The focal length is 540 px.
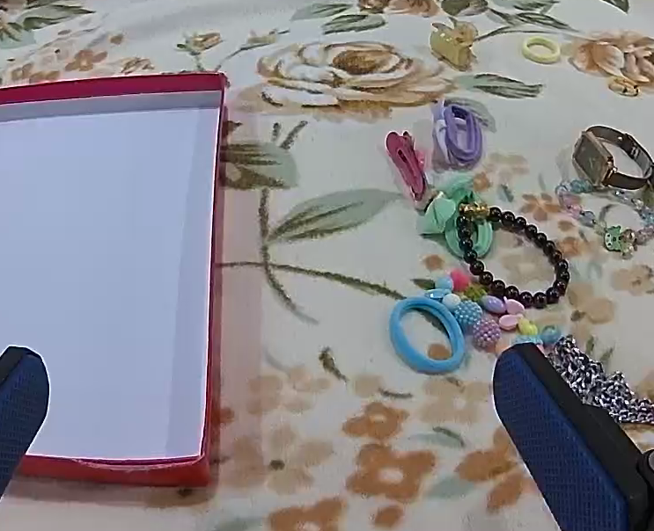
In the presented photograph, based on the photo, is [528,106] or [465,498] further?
[528,106]

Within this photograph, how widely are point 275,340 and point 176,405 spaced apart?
5.4 cm

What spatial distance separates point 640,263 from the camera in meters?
0.28

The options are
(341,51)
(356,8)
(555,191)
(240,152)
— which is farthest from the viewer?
(356,8)

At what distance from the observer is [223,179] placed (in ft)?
1.07

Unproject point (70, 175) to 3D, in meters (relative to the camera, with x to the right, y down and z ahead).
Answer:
(-0.168, -0.057, 0.325)

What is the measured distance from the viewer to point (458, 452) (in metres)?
0.20

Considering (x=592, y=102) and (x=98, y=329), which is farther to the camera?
(x=592, y=102)

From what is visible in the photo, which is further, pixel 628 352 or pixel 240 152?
pixel 240 152

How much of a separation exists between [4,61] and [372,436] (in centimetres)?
47.2

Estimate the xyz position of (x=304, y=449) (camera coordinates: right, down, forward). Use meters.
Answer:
(-0.008, 0.074, 0.209)

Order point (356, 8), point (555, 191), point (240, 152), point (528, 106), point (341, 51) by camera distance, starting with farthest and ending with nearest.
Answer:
point (356, 8) > point (341, 51) > point (528, 106) > point (240, 152) > point (555, 191)

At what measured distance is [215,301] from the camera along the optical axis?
0.870 feet

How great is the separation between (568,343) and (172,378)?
185 mm

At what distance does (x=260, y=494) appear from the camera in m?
0.20

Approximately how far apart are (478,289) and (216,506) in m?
0.16

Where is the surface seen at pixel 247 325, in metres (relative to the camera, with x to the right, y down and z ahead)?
(-0.037, 0.029, 0.255)

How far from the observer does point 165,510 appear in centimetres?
19.1

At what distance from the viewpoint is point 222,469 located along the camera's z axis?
205 mm

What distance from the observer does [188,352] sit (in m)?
0.24

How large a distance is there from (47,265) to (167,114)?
154 mm

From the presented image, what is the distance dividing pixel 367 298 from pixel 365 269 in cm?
1.9

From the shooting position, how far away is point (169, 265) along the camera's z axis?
279 millimetres
